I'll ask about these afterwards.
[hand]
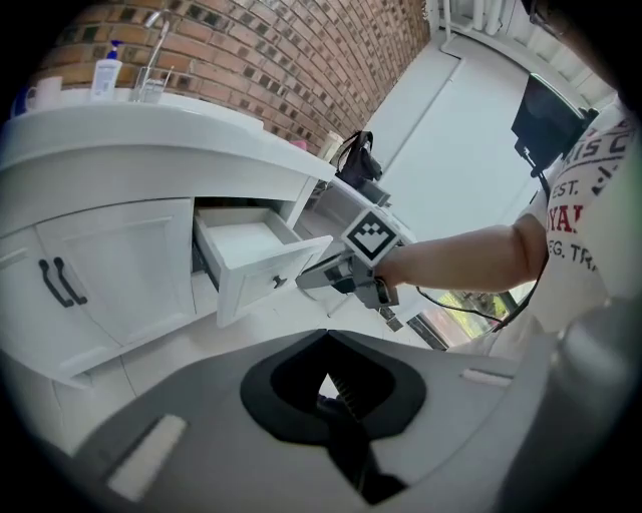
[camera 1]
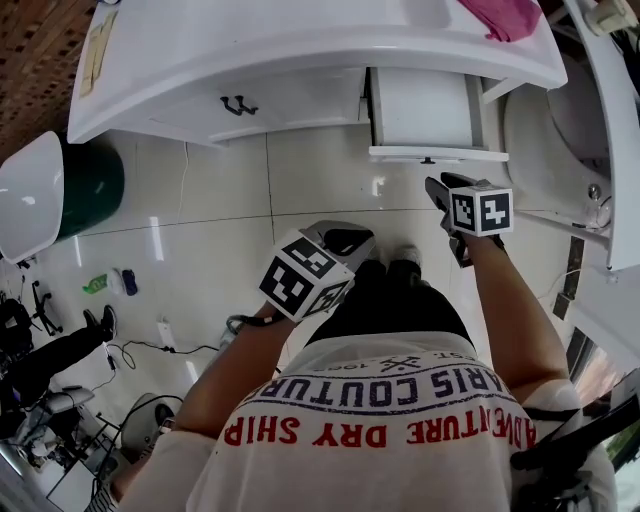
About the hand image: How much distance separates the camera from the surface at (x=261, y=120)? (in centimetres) 57
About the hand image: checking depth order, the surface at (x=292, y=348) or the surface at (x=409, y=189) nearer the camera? surface at (x=292, y=348)
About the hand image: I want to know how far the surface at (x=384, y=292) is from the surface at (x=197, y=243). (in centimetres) 40
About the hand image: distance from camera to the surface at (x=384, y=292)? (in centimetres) 24
